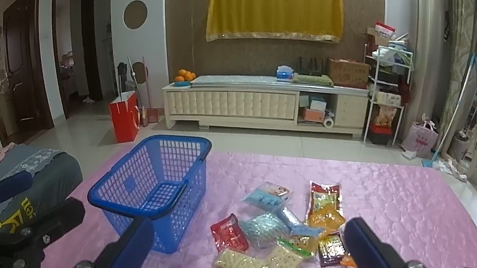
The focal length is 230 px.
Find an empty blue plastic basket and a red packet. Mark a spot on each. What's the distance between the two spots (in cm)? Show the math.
Empty blue plastic basket: pixel (154, 186), depth ~ 55.2 cm
Red packet: pixel (228, 232), depth ~ 42.7 cm
Difference in the image plane ~ 21.8 cm
Depth difference = 55.2 - 42.7 = 12.5 cm
Distance = sqrt(difference in the image plane**2 + depth difference**2) = sqrt(21.8**2 + 12.5**2) = 25.1 cm
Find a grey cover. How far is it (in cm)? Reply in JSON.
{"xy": [58, 176], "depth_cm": 65.7}
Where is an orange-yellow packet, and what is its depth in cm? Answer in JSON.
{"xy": [325, 208], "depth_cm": 46.3}
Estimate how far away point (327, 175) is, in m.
0.614
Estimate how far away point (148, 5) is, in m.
1.742
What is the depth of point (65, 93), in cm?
326.7
